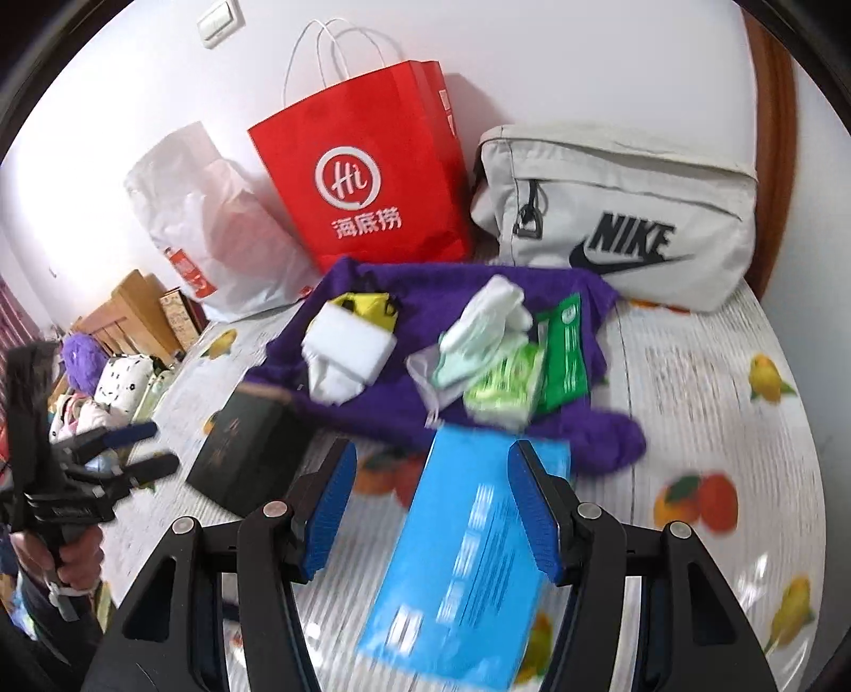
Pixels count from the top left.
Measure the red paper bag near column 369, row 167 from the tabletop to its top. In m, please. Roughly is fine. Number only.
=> 0.26
